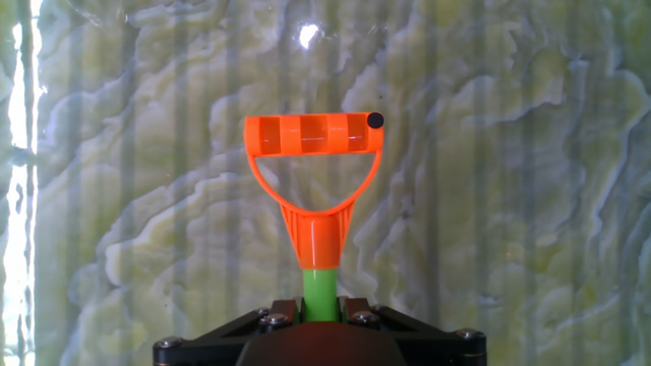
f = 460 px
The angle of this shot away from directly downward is 4 deg.
